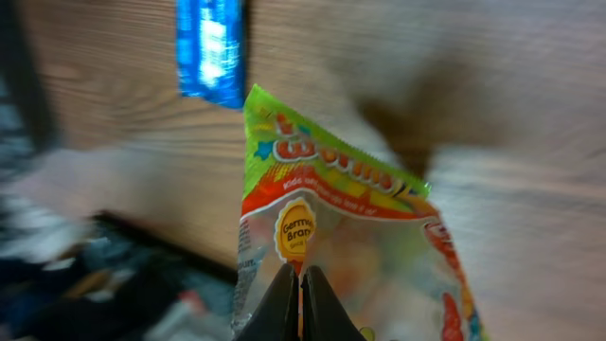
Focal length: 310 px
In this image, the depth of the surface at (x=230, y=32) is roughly 8.1 in.
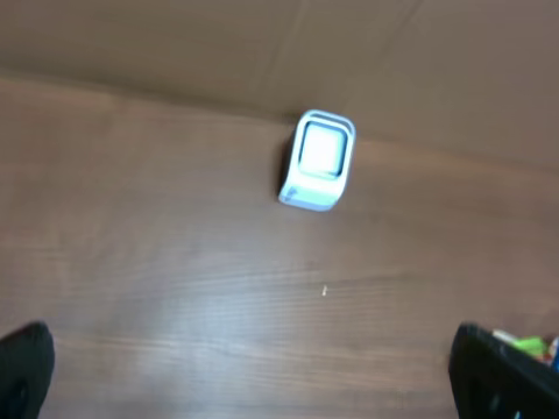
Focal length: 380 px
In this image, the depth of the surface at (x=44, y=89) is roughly 21.8 in.
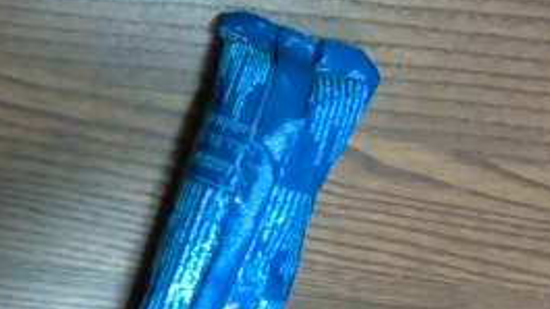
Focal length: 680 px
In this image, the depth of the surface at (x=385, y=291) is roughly 11.9 in.
